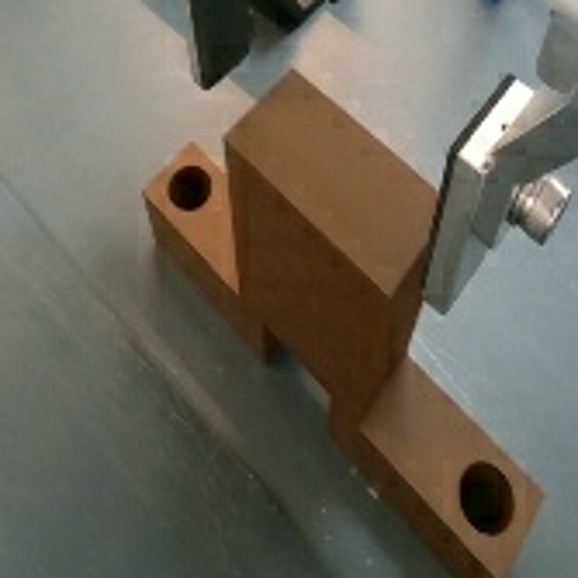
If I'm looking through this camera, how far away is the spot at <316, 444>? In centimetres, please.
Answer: 22.4 cm
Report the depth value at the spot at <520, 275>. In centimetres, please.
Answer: 25.6 cm
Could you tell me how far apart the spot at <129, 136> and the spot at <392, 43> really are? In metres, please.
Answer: 0.158 m
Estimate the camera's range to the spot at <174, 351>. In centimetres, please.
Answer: 23.9 cm
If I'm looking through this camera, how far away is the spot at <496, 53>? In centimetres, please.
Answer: 31.5 cm
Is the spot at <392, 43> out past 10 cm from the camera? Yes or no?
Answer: Yes
